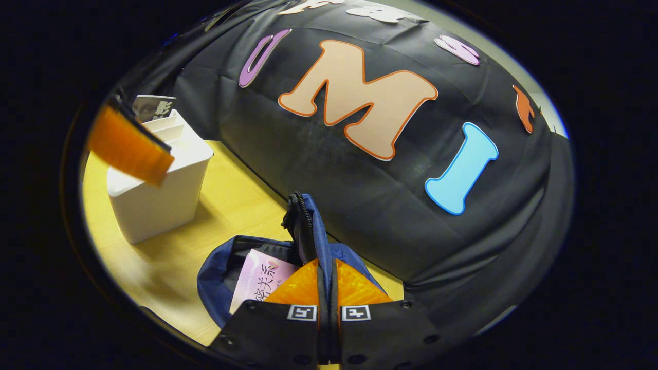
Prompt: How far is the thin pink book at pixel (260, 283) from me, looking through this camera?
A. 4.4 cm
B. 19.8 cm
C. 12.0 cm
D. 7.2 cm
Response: B

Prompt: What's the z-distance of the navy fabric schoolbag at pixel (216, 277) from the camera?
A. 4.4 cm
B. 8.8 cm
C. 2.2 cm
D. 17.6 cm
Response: D

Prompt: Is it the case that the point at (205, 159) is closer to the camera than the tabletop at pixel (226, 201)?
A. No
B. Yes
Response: B

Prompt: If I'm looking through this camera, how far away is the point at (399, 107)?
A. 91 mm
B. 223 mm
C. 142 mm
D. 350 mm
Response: D

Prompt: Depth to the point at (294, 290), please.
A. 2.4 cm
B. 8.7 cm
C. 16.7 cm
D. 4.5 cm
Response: B

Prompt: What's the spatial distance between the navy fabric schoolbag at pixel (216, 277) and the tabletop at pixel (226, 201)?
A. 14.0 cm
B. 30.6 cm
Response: B

